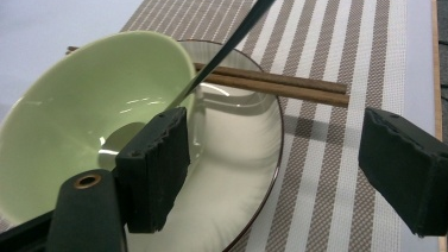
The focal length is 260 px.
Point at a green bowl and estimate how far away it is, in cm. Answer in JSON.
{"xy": [114, 82], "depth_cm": 19.2}
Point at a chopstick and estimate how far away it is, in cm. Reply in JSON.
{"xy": [321, 92], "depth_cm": 15.9}
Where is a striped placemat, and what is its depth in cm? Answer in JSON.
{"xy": [328, 36], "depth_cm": 23.3}
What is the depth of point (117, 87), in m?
0.194
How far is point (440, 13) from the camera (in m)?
1.083
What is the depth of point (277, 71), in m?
0.223
